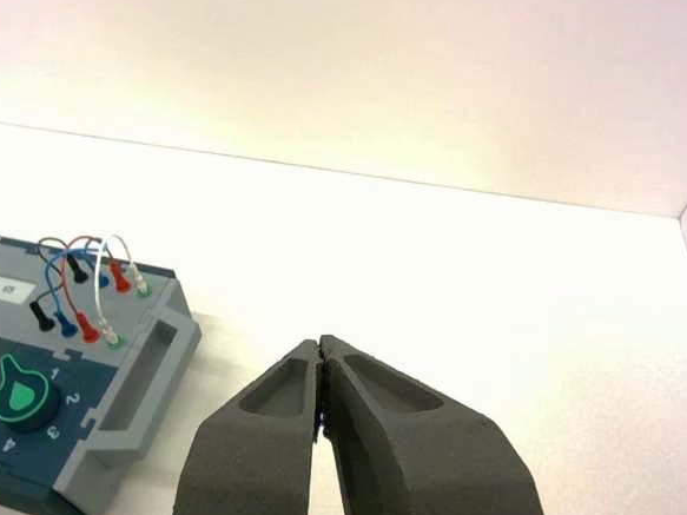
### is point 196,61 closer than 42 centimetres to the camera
No

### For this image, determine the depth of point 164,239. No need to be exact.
60 centimetres

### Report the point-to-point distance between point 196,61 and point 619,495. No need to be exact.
63 centimetres

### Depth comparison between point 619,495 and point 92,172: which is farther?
Point 92,172

